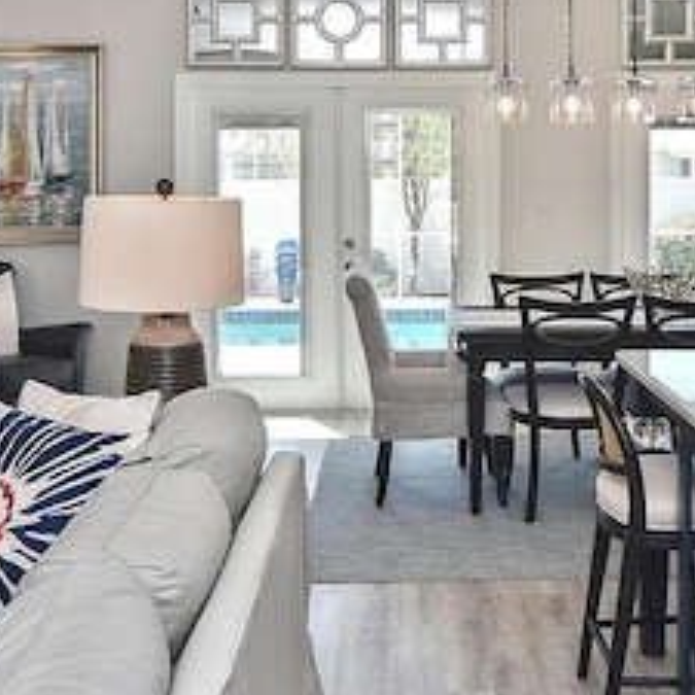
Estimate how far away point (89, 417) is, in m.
2.841
